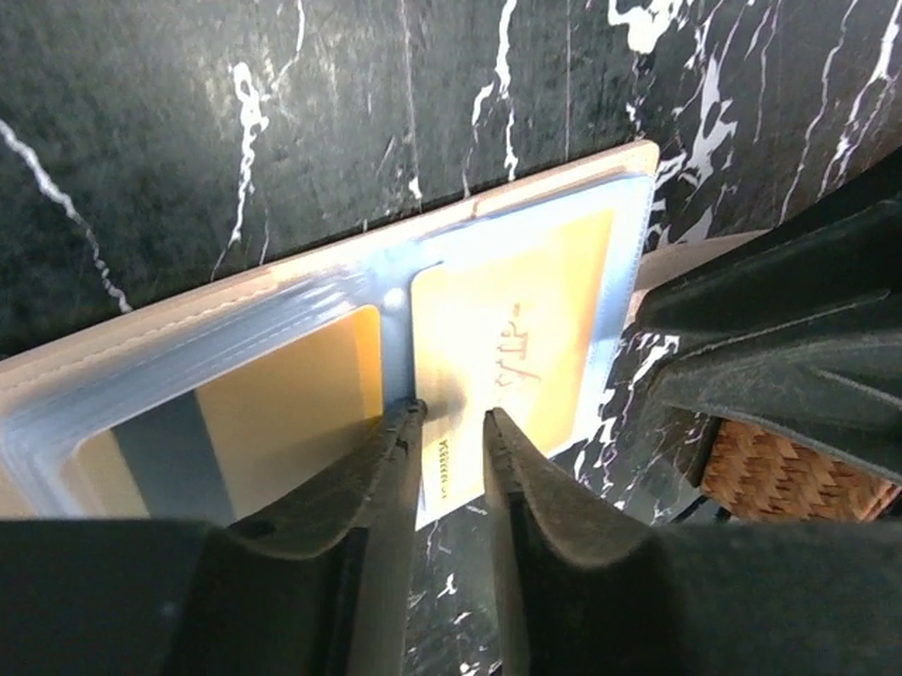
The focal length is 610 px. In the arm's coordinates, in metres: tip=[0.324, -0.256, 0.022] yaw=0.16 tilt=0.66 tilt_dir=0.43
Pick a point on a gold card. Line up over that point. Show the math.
Gold card: pixel (504, 309)
Where the gripper would land: (441, 409)
Error right in the image ~ 0.019 m
Error up in the image ~ 0.022 m
Image right, in the arm's axes = (cos(yaw), sin(yaw)) = (cos(0.16), sin(0.16)) = (0.987, 0.159)
Image up, in the arm's axes = (-sin(yaw), cos(yaw)) = (-0.159, 0.987)
Move = error right * image right + error up * image up = 0.019 * (0.987, 0.159) + 0.022 * (-0.159, 0.987) = (0.015, 0.025) m
Target = tip + move = (0.324, -0.256) + (0.015, 0.025) = (0.339, -0.231) m
Length of the move = sqrt(0.015**2 + 0.025**2) = 0.029 m
Lined up to begin with (within 0.02 m)? 0.029 >= 0.02, so no
